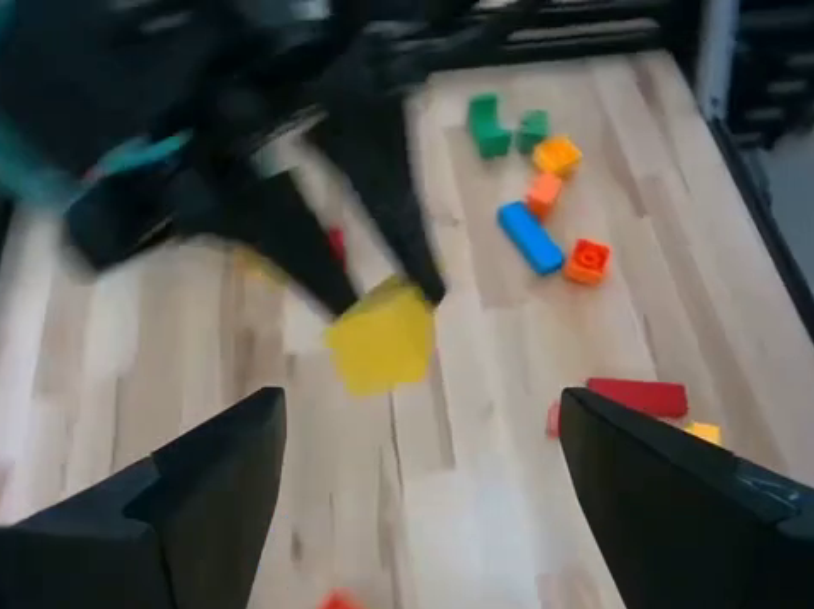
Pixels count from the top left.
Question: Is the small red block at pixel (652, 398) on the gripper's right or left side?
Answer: right

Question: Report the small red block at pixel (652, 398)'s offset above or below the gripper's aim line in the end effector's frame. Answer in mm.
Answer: 158 down

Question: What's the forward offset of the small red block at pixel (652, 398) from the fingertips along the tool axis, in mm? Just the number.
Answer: 292

